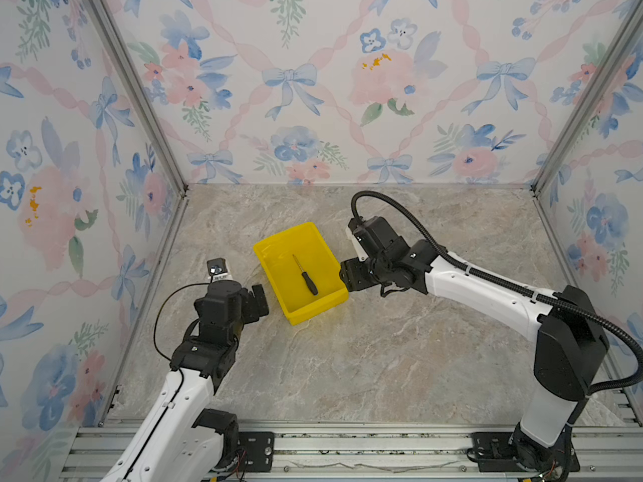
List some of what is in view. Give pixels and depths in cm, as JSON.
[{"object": "black handle screwdriver", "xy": [311, 286], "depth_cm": 97.7}]
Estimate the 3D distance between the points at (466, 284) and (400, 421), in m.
0.418
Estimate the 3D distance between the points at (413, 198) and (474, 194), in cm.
20.1
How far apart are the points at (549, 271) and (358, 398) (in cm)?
62.4
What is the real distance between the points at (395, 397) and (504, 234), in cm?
58.0
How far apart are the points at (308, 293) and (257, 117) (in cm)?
51.9
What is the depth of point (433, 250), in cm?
58.9
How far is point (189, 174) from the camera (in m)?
1.223
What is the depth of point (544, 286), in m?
0.996
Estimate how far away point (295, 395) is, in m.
0.828
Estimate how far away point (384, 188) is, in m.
1.223
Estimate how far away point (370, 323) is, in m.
0.934
